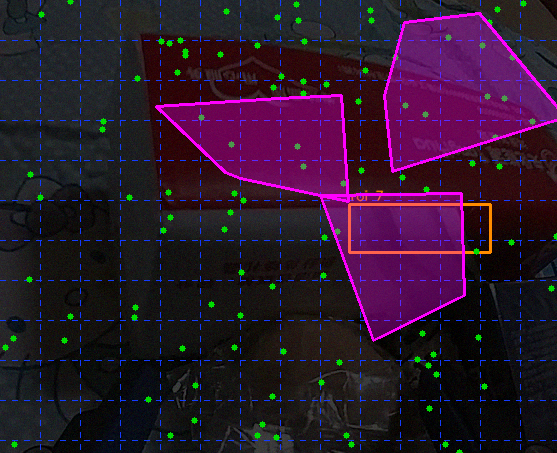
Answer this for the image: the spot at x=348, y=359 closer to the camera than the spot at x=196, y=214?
nope

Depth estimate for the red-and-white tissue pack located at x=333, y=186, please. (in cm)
10.1

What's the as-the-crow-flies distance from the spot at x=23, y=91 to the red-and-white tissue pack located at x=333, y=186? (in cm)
15.5

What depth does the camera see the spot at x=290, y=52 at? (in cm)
12.7

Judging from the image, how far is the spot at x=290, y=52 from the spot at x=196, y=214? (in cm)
6.7

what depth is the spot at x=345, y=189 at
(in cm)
10.2

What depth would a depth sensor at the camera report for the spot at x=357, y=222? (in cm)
10.1

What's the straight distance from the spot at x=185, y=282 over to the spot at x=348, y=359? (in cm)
4.6

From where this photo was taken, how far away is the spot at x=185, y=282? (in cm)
9.7

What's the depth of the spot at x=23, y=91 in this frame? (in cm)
17.1

